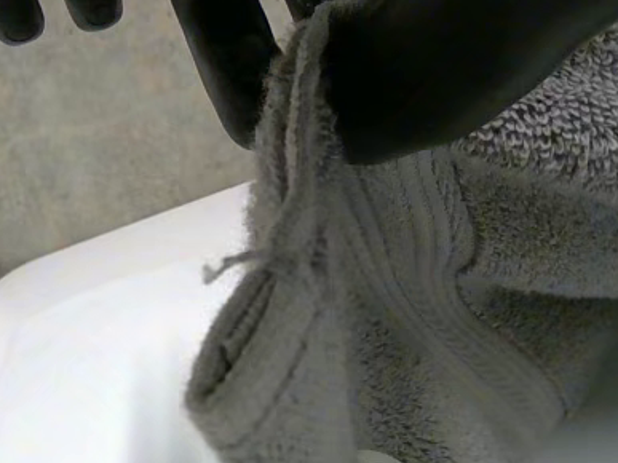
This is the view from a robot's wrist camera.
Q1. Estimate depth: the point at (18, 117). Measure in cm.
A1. 65.0 cm

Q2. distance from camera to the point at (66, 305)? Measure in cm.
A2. 54.5 cm

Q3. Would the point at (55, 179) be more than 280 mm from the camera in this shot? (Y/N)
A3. Y

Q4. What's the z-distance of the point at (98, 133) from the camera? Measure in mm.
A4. 673 mm

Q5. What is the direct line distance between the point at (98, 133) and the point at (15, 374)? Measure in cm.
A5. 29.6 cm

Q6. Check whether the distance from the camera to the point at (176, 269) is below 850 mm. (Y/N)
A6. Y

